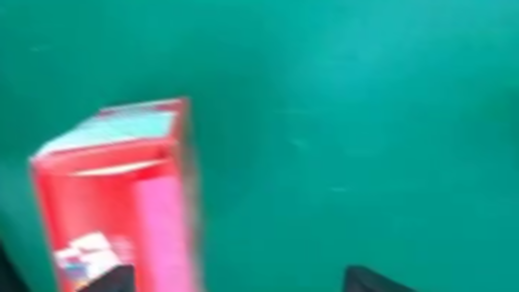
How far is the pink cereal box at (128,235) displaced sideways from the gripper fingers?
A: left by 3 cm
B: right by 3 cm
A

